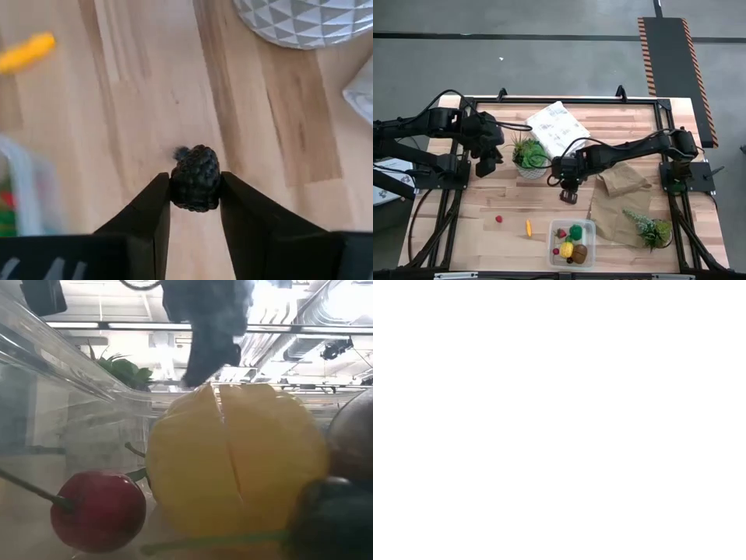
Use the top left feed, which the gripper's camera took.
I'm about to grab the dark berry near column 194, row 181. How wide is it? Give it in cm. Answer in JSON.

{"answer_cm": 2.0}

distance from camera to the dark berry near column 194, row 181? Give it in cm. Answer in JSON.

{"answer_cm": 9.7}

